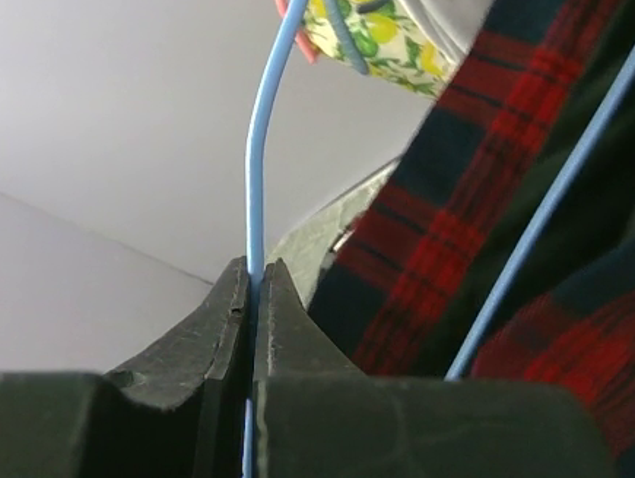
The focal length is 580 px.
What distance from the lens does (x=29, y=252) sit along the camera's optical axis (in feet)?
3.232

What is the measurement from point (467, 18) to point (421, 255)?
0.513 feet

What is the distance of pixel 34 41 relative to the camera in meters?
0.739

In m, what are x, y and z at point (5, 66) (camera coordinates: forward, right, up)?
(0.768, -0.443, 0.244)

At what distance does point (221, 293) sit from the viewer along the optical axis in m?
0.117

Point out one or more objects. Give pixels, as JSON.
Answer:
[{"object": "blue wire", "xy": [256, 149]}, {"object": "skirt", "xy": [530, 192]}]

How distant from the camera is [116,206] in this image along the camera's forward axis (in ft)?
3.367

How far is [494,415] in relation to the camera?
3.4 cm

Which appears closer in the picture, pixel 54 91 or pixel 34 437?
pixel 34 437

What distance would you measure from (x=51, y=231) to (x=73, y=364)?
250 mm

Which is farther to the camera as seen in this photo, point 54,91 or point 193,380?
point 54,91

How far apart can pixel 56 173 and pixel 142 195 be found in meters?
0.149

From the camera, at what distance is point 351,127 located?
2.910 feet

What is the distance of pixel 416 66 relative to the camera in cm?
42.8

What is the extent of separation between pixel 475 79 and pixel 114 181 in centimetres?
84.3

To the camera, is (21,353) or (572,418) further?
(21,353)

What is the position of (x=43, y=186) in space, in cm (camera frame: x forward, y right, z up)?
(97.4, -48.4, 9.2)

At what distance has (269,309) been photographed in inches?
4.22
